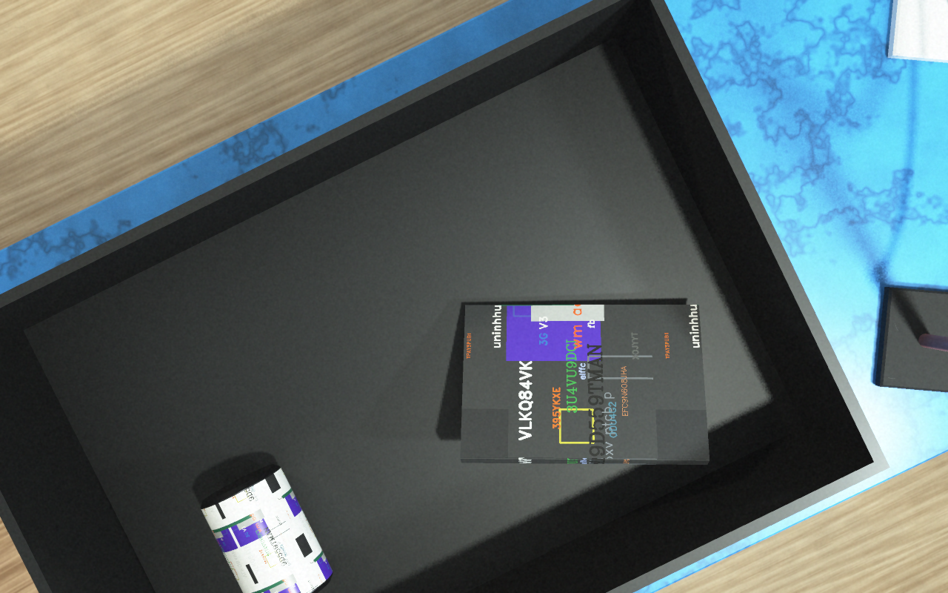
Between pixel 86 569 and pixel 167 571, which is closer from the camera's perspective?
pixel 86 569

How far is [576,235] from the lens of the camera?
0.943 metres

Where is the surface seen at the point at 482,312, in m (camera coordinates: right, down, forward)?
(0.007, 0.014, 0.929)

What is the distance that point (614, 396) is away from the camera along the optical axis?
889mm

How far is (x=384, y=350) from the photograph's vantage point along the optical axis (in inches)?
37.24

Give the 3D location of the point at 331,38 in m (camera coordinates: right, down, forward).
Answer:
(-0.218, -0.395, 1.637)

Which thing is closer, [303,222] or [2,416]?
[2,416]

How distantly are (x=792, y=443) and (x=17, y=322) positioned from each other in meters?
0.661

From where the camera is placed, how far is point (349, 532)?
0.951m

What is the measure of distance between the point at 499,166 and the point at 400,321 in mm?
162

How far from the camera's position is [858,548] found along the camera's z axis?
1659 mm

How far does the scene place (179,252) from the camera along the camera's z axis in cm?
94.0

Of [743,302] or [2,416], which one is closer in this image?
[2,416]

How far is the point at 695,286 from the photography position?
94.4 centimetres

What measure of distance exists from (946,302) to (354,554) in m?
0.565

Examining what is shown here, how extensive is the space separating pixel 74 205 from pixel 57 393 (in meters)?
0.773

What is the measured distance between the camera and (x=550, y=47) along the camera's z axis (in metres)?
0.823
